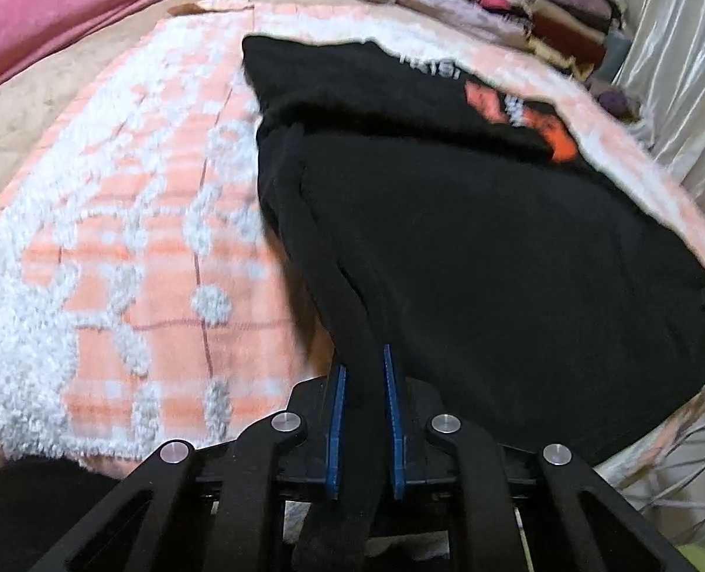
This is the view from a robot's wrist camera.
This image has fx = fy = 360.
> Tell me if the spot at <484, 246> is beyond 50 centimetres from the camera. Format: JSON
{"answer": false}
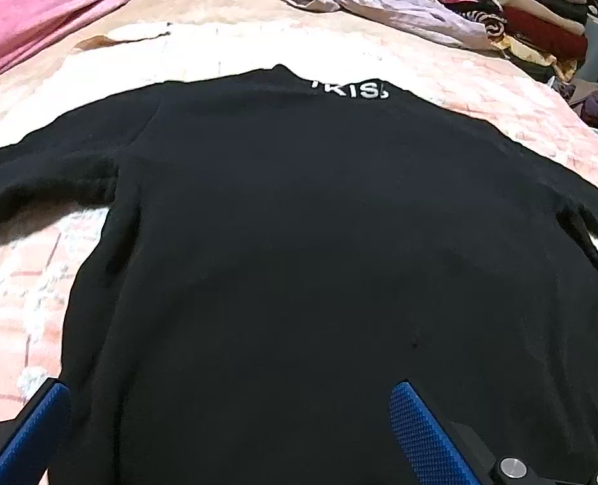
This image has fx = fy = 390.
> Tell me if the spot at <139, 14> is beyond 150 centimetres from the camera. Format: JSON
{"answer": false}
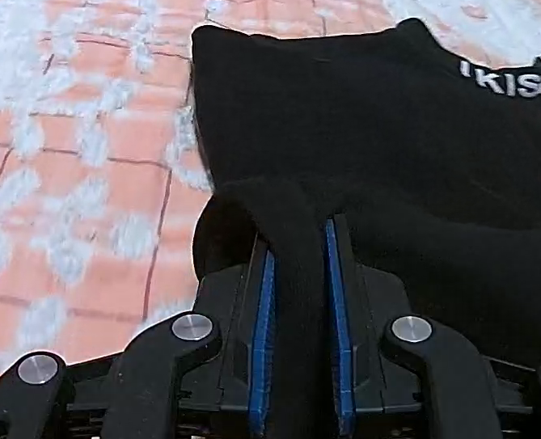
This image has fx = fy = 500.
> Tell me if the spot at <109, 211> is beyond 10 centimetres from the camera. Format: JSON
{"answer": true}
